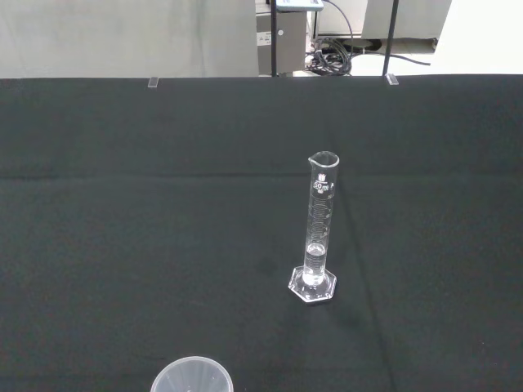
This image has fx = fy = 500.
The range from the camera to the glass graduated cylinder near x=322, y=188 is 519 mm.
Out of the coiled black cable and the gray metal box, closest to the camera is the gray metal box.
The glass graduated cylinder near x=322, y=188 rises 183 mm from the table.
